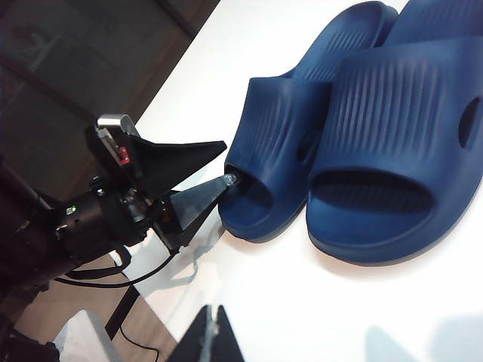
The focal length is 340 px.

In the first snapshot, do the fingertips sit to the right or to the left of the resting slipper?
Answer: left
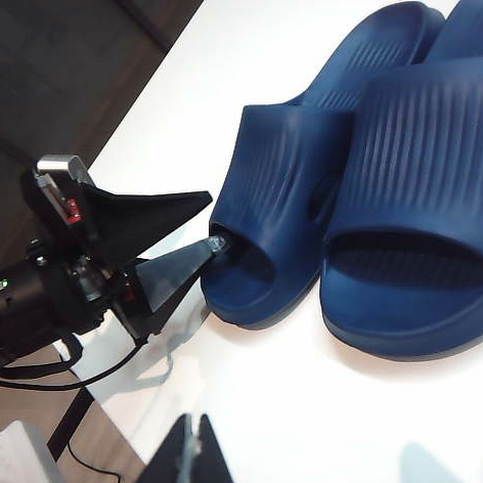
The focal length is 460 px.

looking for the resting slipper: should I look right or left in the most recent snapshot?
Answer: right
